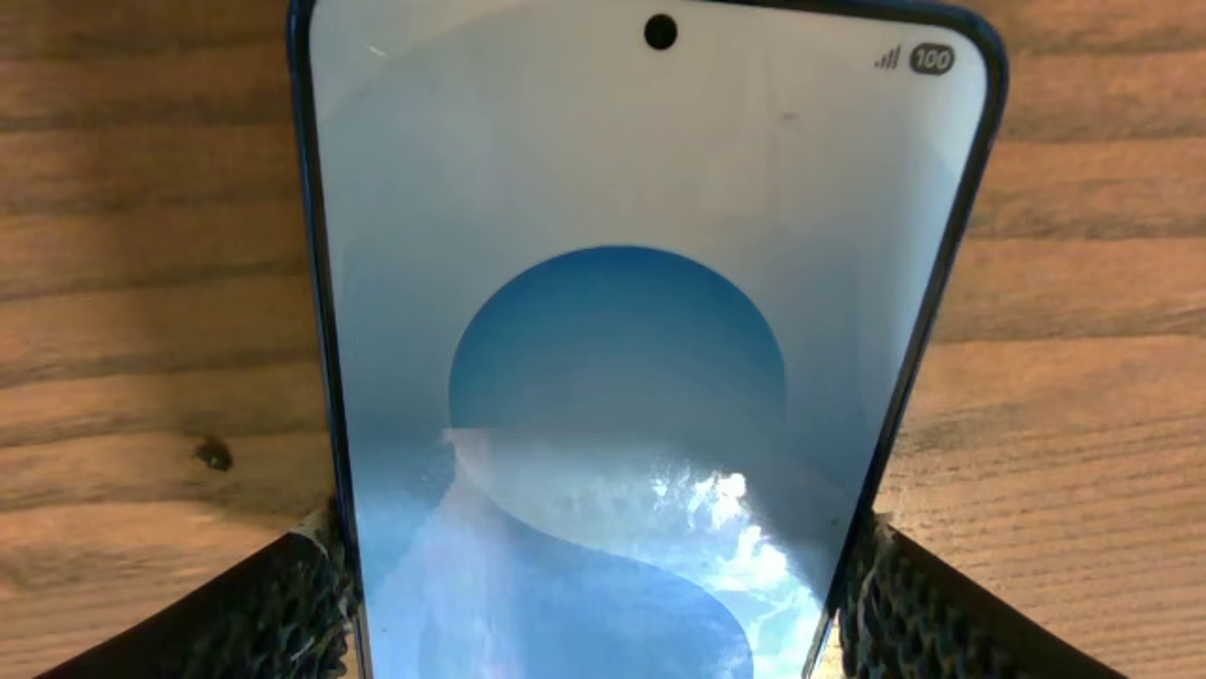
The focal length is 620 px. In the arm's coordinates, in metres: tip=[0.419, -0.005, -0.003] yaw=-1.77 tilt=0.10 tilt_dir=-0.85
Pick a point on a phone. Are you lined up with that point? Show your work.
Phone: at (643, 187)
Where the gripper would land: (602, 556)
Gap right in the picture: about 0.004 m
Gap up in the picture: about 0.057 m
Picture right, in the arm's axes = (cos(yaw), sin(yaw)) = (cos(-1.77), sin(-1.77)) = (-0.198, -0.980)
Picture up, in the arm's axes = (-sin(yaw), cos(yaw)) = (0.980, -0.198)
Move = gap right * picture right + gap up * picture up = 0.004 * (-0.198, -0.980) + 0.057 * (0.980, -0.198) = (0.055, -0.015) m
New position = tip + move = (0.419, -0.005) + (0.055, -0.015) = (0.474, -0.020) m
Length of the move = sqrt(0.055^2 + (-0.015)^2) = 0.057 m
Lined up (within 0.02 m)? 0.057 >= 0.02, so no
